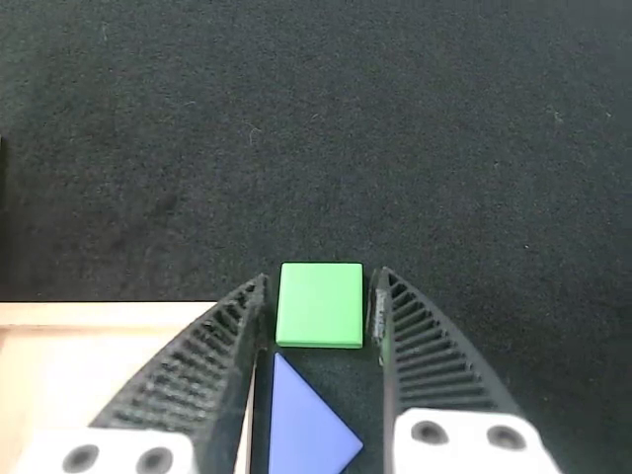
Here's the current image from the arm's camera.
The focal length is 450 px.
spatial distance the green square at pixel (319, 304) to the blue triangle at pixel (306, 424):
5 centimeters
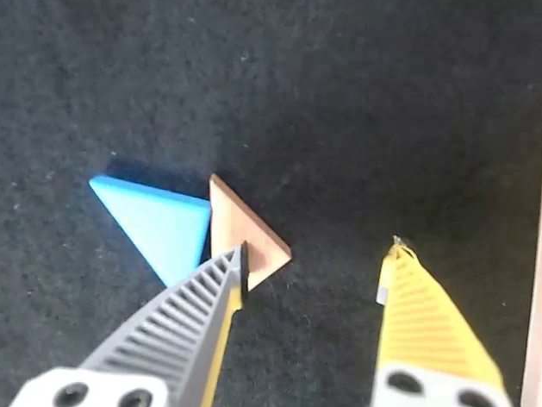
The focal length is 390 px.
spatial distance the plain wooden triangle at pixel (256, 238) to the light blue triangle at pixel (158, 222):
3 centimeters
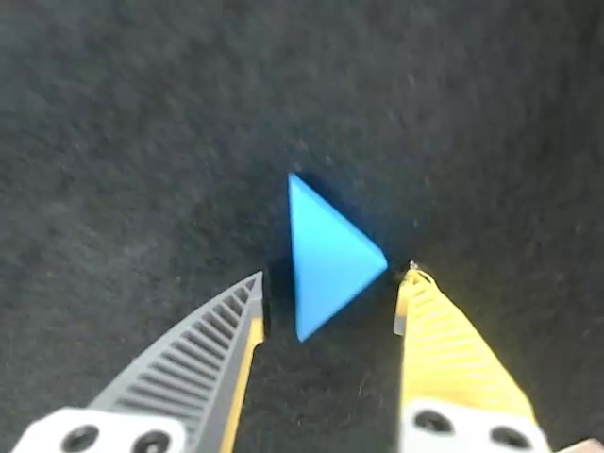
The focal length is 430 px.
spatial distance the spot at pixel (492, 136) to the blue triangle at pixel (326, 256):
5 centimeters
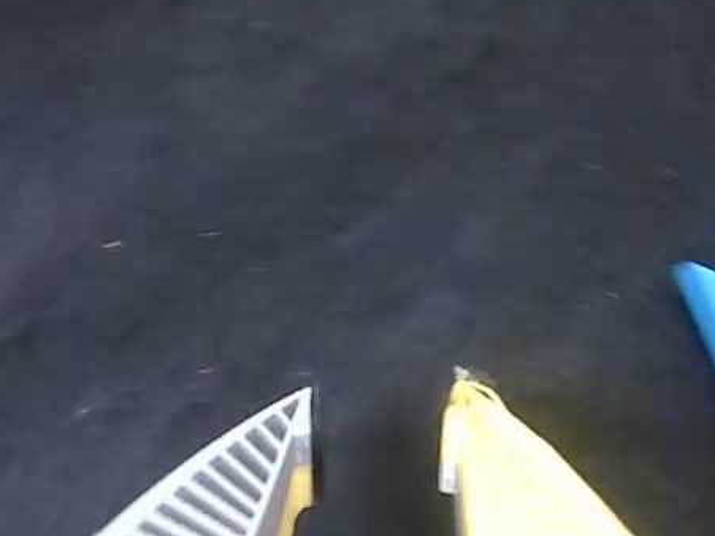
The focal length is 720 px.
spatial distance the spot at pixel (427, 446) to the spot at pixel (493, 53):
9 centimeters
